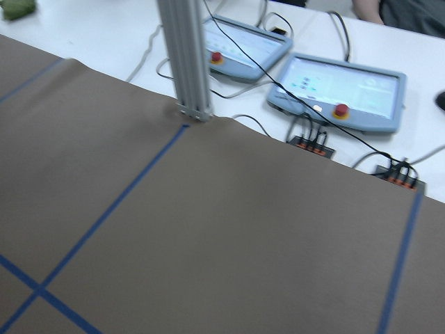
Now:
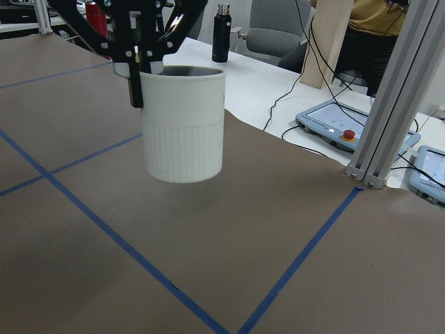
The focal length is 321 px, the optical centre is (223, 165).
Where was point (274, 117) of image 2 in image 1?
[155, 48]
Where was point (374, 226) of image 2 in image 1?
[188, 162]
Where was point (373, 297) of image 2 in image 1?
[163, 230]
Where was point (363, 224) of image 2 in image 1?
[179, 162]
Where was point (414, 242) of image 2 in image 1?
[219, 170]
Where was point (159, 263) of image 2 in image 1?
out of view
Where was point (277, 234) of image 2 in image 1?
[94, 189]
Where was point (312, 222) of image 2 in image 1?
[131, 170]
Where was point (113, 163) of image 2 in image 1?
out of view
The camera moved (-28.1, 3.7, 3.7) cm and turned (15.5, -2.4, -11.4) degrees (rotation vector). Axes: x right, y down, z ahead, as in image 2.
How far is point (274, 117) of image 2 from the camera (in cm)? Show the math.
Match in image 1: (155, 48)
Lens distortion: small
Without the rotation = (155, 48) rotated by (-15.5, 2.4, 11.4) degrees = (187, 131)
Disparity in x = 187 - 274 = -87 px
Pixels from centre = 187 - 223 = -36 px
Depth = (focal length × move right - pixels from centre × move ahead) / disparity = (321 × (-28.1) - (-36) × 3.7) / (-87) = (-9020.1 - (-133.2)) / (-87) = -8886.9 / (-87) = 102.1 cm
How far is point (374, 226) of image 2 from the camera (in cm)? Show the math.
Match in image 1: (188, 162)
Lens distortion: small
Without the rotation = (188, 162) rotated by (-15.5, 2.4, 11.4) degrees = (193, 244)
Disparity in x = 193 - 374 = -181 px
Pixels from centre = 193 - 223 = -30 px
Depth = (focal length × move right - pixels from centre × move ahead) / disparity = (321 × (-28.1) - (-30) × 3.7) / (-181) = (-9020.1 - (-111)) / (-181) = -8909.1 / (-181) = 49.2 cm
